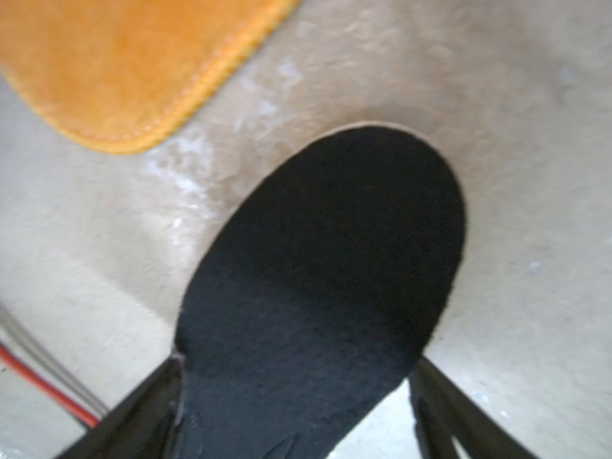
Question: Judging by depth only, is point (506, 313) nearer to the viewer than the orange insole located at (113, 72)?
(A) Yes
(B) No
Answer: (B) No

Question: Please tell me the depth of point (338, 28) as seen from the camera.
(A) 0.11 meters
(B) 0.06 meters
(C) 0.19 meters
Answer: (B) 0.06 meters

Question: Report the depth value at the black insole located at (323, 258).
(A) 0.17 meters
(B) 0.04 meters
(C) 0.02 meters
(D) 0.08 meters
Answer: (D) 0.08 meters

Question: Could you estimate how far point (39, 44) is from the camera?
(A) 0.06 meters
(B) 0.10 meters
(C) 0.02 meters
(D) 0.04 meters
Answer: (A) 0.06 meters

Question: For this image, determine the depth of point (121, 129).
(A) 0.07 meters
(B) 0.04 meters
Answer: (A) 0.07 meters

Question: Can you tell how far point (360, 145) is from the camera?
(A) 0.12 meters
(B) 0.07 meters
Answer: (B) 0.07 meters

Question: Looking at this photo, what's the depth of point (54, 81)?
(A) 0.04 meters
(B) 0.06 meters
(C) 0.12 meters
Answer: (B) 0.06 meters

